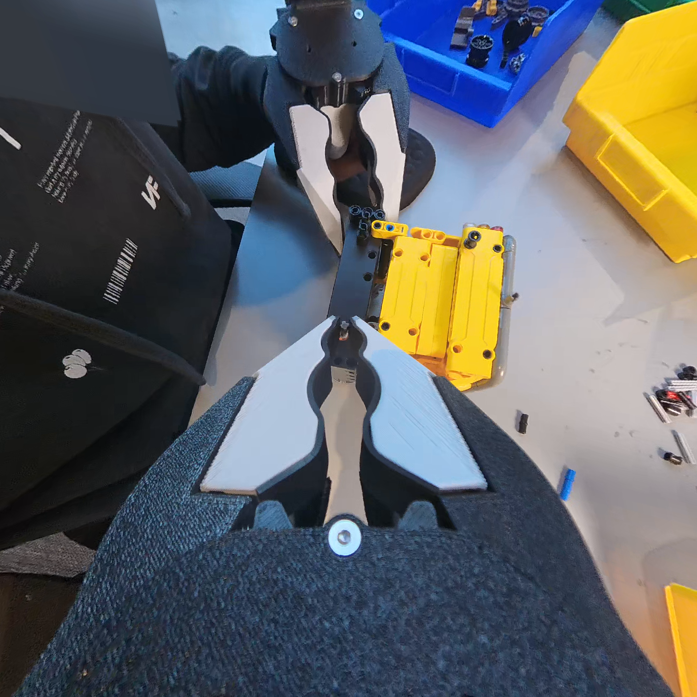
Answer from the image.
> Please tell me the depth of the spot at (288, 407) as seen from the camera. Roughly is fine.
About 0.08 m.
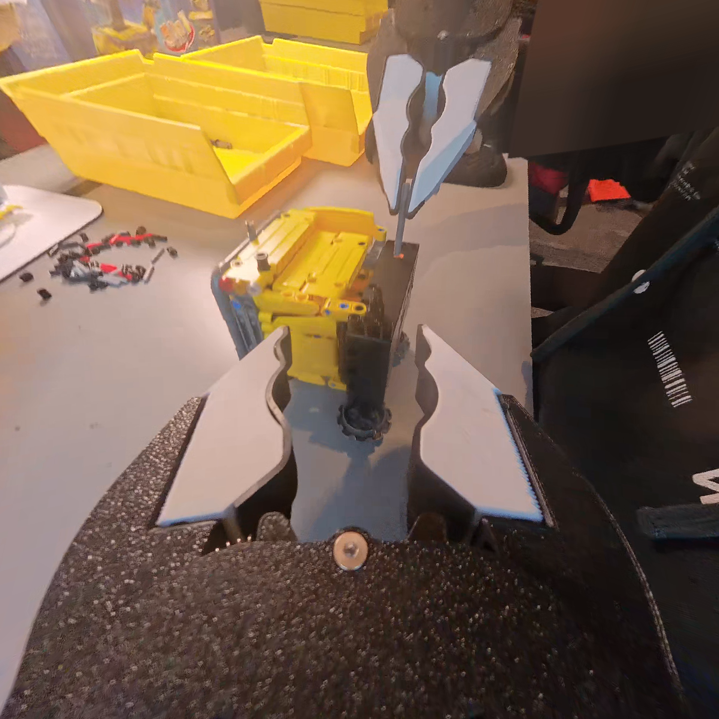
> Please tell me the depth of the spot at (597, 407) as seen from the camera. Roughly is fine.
About 0.19 m.
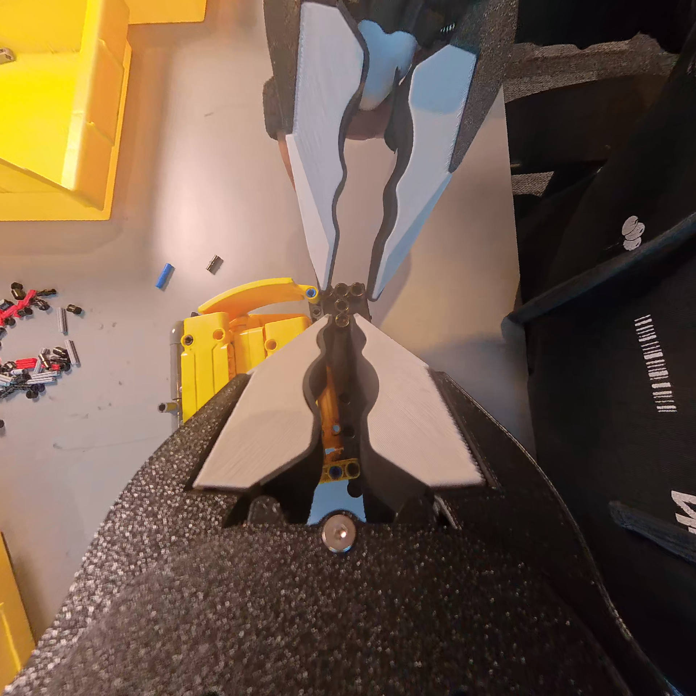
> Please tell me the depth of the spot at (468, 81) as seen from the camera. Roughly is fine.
About 0.12 m.
